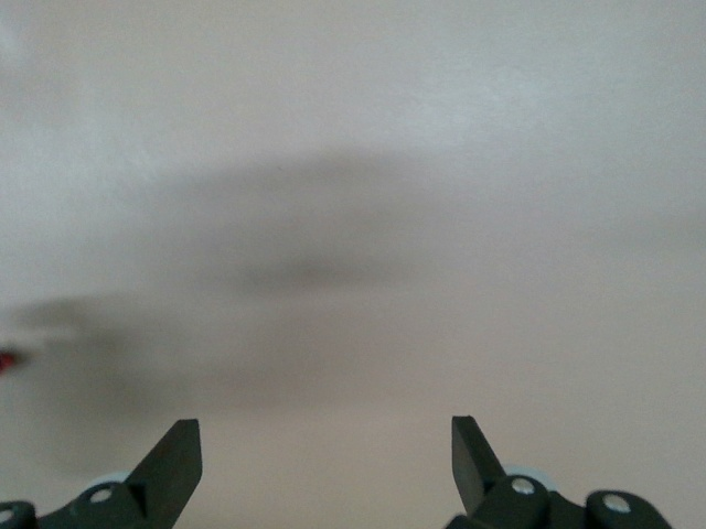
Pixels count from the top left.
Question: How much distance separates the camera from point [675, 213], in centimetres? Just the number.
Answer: 42.0

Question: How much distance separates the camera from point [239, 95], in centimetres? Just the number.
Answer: 43.1

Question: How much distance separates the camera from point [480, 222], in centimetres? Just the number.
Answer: 44.3

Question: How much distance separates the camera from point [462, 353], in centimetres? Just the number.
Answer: 48.9

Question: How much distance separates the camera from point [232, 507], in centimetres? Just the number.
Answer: 59.5

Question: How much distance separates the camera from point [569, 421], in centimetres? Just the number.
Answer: 49.9

